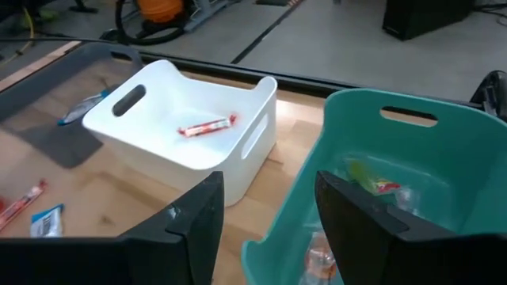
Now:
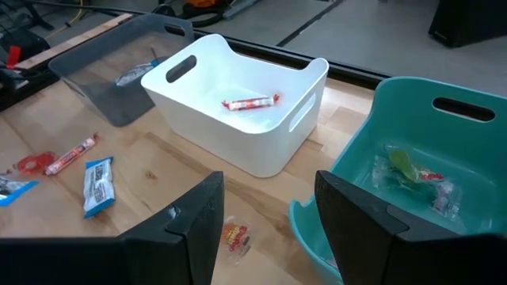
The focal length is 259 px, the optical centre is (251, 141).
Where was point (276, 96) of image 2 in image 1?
[232, 117]
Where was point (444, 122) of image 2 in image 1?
[394, 129]
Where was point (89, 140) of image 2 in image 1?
[34, 189]
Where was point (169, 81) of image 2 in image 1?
[116, 114]
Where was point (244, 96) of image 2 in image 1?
[199, 120]
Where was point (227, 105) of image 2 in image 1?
[183, 132]
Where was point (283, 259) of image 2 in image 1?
out of view
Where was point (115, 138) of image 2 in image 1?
[65, 182]
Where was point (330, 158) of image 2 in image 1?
[291, 177]
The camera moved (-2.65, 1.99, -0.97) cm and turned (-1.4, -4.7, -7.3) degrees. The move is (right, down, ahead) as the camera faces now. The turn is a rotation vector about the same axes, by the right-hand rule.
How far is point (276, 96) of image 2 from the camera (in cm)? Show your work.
Match in image 1: (232, 117)
Lens distortion: small
Without the rotation = (232, 117) rotated by (1.4, 4.7, 7.3) degrees = (257, 110)
Shift in x = 257 - 276 = -19 px
Pixels from centre = 257 - 251 = 6 px
Depth = (focal length * move right - pixels from centre * move ahead) / shift = (259 * (-2.65) - 6 * (-0.97)) / (-19) = (-686.35 - (-5.82)) / (-19) = -680.53 / (-19) = 35.8 cm
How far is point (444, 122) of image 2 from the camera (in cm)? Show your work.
Match in image 1: (394, 129)
Lens distortion: small
Without the rotation = (394, 129) rotated by (1.4, 4.7, 7.3) degrees = (424, 143)
Shift in y = 143 - 122 = 21 px
Pixels from centre = 143 - 141 = 2 px
Depth = (focal length * move down - pixels from centre * move ahead) / shift = (259 * 1.99 - 2 * (-0.97)) / 21 = (515.41 - (-1.94)) / 21 = 517.35 / 21 = 24.6 cm
